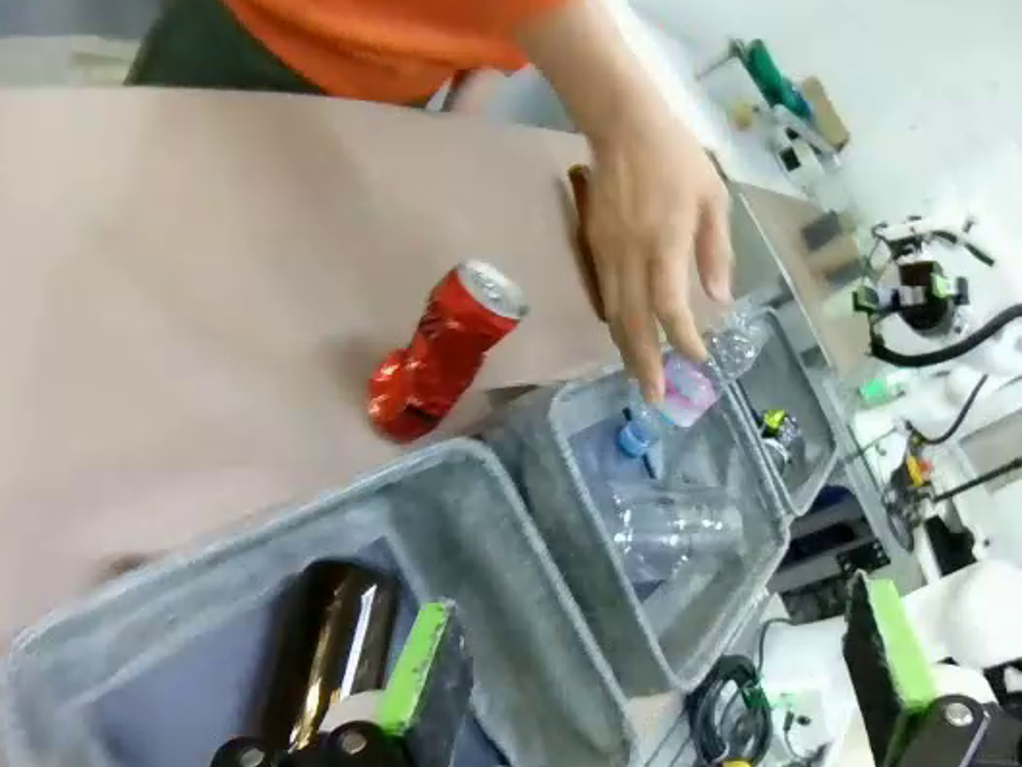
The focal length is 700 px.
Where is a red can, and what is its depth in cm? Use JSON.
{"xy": [478, 304], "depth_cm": 38.9}
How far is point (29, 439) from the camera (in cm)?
28.5
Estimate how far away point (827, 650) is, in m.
0.864
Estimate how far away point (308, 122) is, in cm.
52.0
